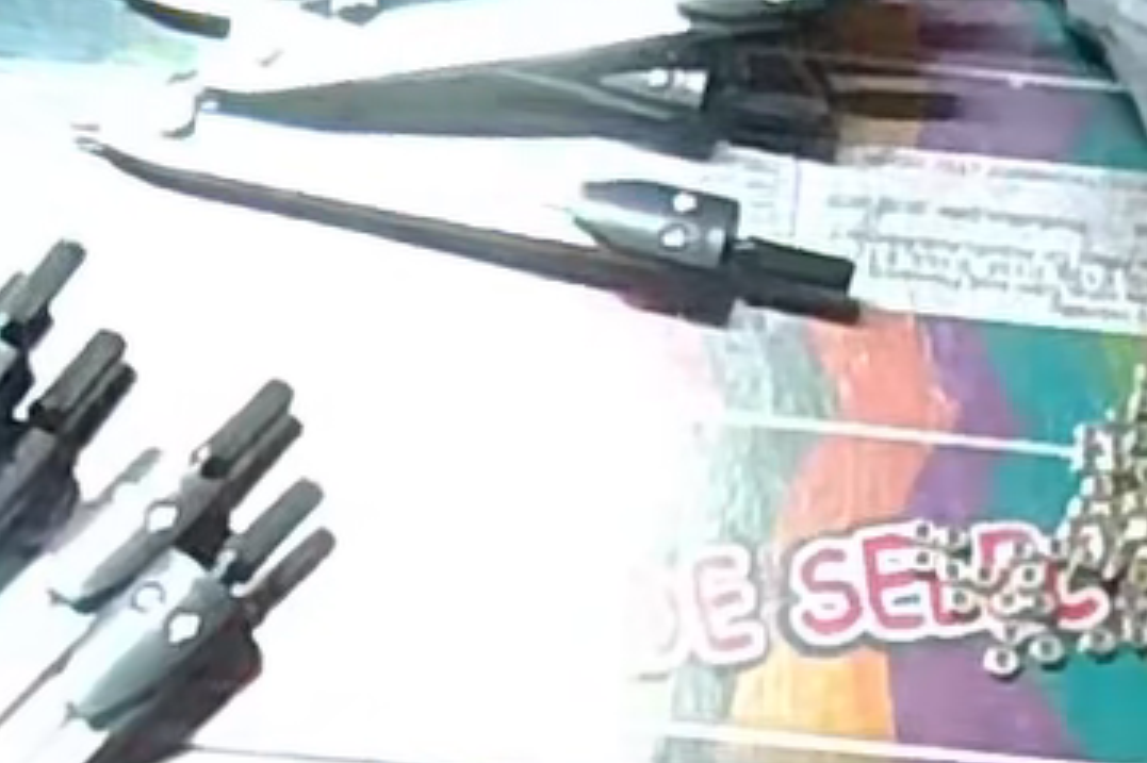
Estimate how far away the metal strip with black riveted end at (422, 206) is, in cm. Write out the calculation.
Opposite edges: (158, 187), (837, 255)
True span ≈ 10.0 cm
Span in the image = √((837 − 158)² + (255 − 187)²) = 682 px
Focal length ≈ 1900 px
Distance from the camera = focal length × true span / span in the image = 1900 × 10.0 / 682 = 27.9 cm
